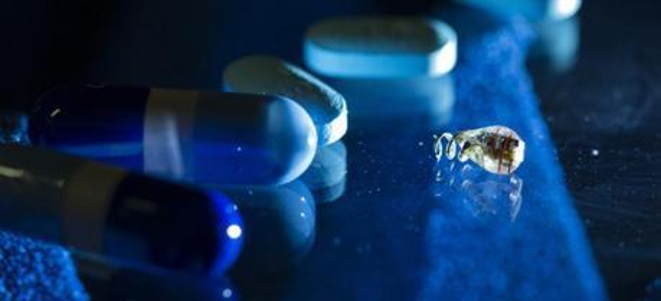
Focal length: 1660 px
Operator: Measure the white capsule band at (169, 131) to the white oval tablet at (380, 48), straight line.
Robot: 32 millimetres
Operator: How far does the white capsule band at (169, 131) lie from the point of view of this shot?
Robot: 131 millimetres
Operator: what depth is the blue capsule at (179, 133) at
Robot: 131 millimetres
Operator: distance camera the white oval tablet at (380, 48)
Robot: 156 millimetres
